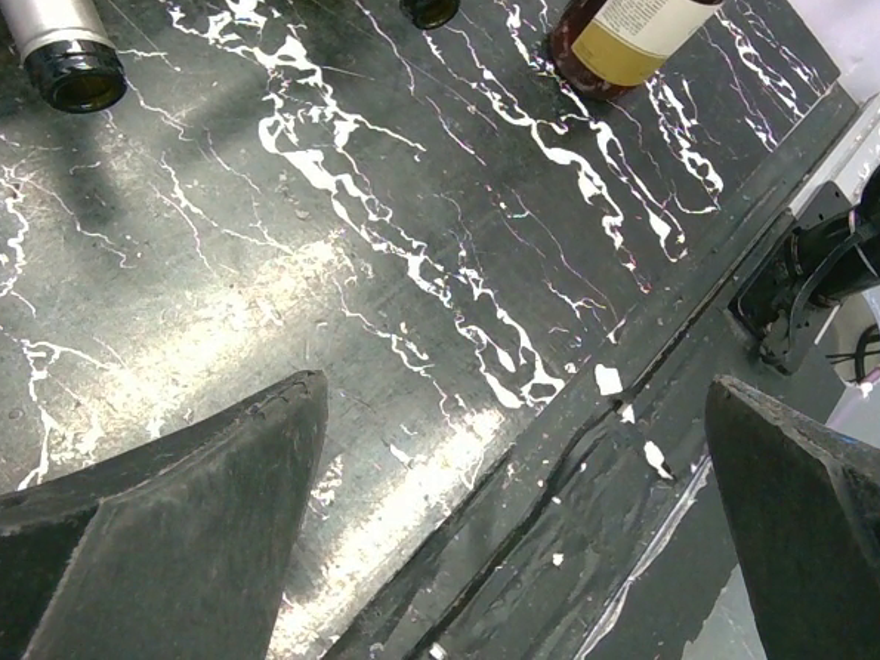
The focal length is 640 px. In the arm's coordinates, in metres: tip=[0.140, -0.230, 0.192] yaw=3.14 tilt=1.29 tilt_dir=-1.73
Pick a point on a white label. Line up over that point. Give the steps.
White label: at (651, 17)
Where the gripper would land: (330, 472)
Offset right in the picture ≈ 0.144 m
Offset up in the picture ≈ 0.270 m
Picture right, in the arm's axes = (cos(yaw), sin(yaw)) = (cos(3.14), sin(3.14)) = (-1.000, 0.002)
Picture up, in the arm's axes = (-sin(yaw), cos(yaw)) = (-0.002, -1.000)
Move = offset right × picture right + offset up × picture up = 0.144 × (-1.000, 0.002) + 0.270 × (-0.002, -1.000) = (-0.145, -0.270) m
Goal = tip + move = (0.140, -0.230) + (-0.145, -0.270) = (-0.005, -0.500) m
Distance to move = √((-0.145)² + (-0.270)²) = 0.306 m
Already lined up (within 0.02 m)? 0.306 ≥ 0.02, so no
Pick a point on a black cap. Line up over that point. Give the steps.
Black cap: at (76, 71)
Where the gripper would land: (330, 472)
Offset right in the picture ≈ -0.118 m
Offset up in the picture ≈ 0.114 m
Picture right, in the arm's axes = (cos(yaw), sin(yaw)) = (cos(3.14), sin(3.14)) = (-1.000, 0.002)
Picture up, in the arm's axes = (-sin(yaw), cos(yaw)) = (-0.002, -1.000)
Move = offset right × picture right + offset up × picture up = -0.118 × (-1.000, 0.002) + 0.114 × (-0.002, -1.000) = (0.118, -0.114) m
Goal = tip + move = (0.140, -0.230) + (0.118, -0.114) = (0.258, -0.344) m
Distance to move = √(0.118² + (-0.114)²) = 0.164 m
Already lined up (within 0.02 m)? 0.164 ≥ 0.02, so no
